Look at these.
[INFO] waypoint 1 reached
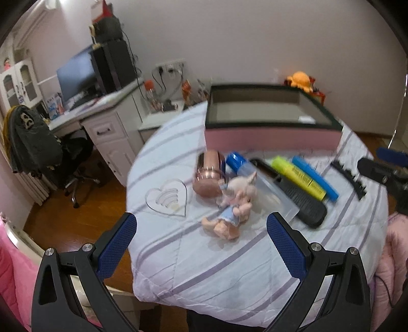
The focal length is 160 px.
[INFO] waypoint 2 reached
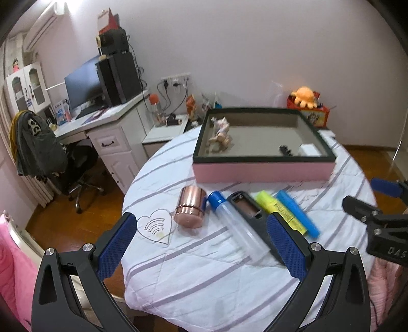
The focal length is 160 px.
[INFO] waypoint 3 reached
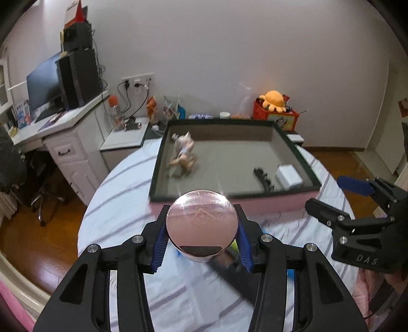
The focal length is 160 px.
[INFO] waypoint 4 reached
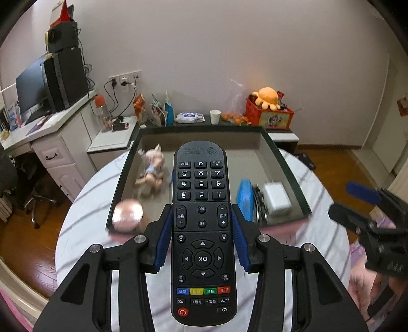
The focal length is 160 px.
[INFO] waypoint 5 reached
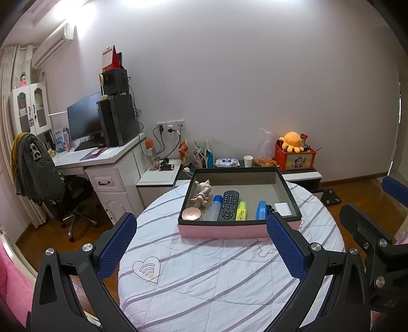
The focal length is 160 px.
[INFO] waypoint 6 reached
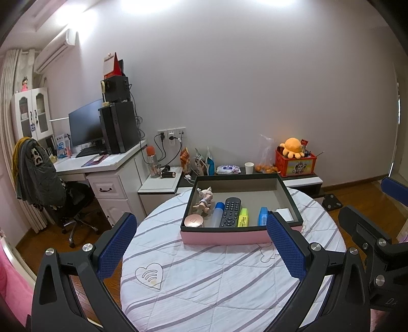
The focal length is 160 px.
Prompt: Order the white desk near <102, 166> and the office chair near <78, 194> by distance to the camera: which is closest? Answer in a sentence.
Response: Out of the white desk near <102, 166> and the office chair near <78, 194>, closest to the camera is the white desk.

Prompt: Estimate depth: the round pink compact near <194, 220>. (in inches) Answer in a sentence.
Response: From the viewpoint of this photo, the round pink compact near <194, 220> is 13.5 inches away.

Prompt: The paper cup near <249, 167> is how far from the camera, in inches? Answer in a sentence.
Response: The range from the camera to the paper cup near <249, 167> is 47.1 inches.

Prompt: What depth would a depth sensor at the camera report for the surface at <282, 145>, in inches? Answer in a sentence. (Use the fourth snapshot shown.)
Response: Along the camera's viewing axis, the surface at <282, 145> is 39.7 inches out.

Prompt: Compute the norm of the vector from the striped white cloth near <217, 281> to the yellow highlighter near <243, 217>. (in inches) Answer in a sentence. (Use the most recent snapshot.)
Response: The actual distance between the striped white cloth near <217, 281> and the yellow highlighter near <243, 217> is close to 7.1 inches.

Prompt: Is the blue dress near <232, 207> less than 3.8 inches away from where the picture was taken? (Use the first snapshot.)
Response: no

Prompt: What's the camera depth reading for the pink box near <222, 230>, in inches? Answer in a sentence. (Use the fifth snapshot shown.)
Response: The distance from the camera to the pink box near <222, 230> is 12.5 inches.

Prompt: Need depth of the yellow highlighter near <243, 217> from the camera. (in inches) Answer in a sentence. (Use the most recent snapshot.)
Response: The yellow highlighter near <243, 217> appears at a camera distance of 14.8 inches.

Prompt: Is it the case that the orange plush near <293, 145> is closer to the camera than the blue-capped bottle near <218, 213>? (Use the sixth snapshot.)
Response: no

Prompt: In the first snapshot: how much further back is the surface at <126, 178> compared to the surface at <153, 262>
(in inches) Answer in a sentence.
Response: The additional distance from the camera to the surface at <126, 178>, beyond the surface at <153, 262>, is 39.1 inches.

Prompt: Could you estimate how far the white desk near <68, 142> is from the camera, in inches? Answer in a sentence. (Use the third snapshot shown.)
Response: From where the picture was taken, the white desk near <68, 142> is about 24.5 inches away.

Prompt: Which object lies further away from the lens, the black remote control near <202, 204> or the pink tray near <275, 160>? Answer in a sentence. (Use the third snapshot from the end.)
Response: From the camera's viewpoint, the farther of the black remote control near <202, 204> and the pink tray near <275, 160> is the pink tray.

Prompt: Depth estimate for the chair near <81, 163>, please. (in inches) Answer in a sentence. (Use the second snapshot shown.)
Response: The z-distance from the camera to the chair near <81, 163> is 42.8 inches.

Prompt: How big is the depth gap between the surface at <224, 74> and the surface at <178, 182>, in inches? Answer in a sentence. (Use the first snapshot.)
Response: The range offset of the surface at <224, 74> beyond the surface at <178, 182> is 31.7 inches.

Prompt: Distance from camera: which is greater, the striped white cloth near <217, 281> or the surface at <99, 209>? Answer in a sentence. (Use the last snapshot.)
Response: From the camera's viewpoint, the farther of the striped white cloth near <217, 281> and the surface at <99, 209> is the surface at <99, 209>.

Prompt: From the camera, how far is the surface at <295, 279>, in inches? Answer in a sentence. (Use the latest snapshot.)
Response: The distance from the camera to the surface at <295, 279> comes out to 8.0 inches.

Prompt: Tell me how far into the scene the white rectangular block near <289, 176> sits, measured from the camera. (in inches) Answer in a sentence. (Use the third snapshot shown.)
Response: The estimated depth of the white rectangular block near <289, 176> from the camera is 10.5 inches.

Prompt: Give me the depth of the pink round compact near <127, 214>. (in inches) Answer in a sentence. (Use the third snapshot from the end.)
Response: The pink round compact near <127, 214> appears at a camera distance of 7.1 inches.

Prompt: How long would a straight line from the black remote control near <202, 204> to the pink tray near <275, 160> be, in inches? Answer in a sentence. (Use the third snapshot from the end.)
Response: Measured in 3D, the distance from the black remote control near <202, 204> to the pink tray near <275, 160> is 9.0 inches.

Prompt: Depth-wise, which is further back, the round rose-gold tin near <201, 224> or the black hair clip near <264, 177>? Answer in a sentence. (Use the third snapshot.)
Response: Comparing the black hair clip near <264, 177> and the round rose-gold tin near <201, 224>, the more distant object is the black hair clip.

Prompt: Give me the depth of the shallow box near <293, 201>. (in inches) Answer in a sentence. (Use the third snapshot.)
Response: The shallow box near <293, 201> lies at roughly 8.7 inches from the camera.

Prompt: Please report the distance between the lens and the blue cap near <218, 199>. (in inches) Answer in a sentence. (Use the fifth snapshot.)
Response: The blue cap near <218, 199> lies at roughly 16.5 inches from the camera.

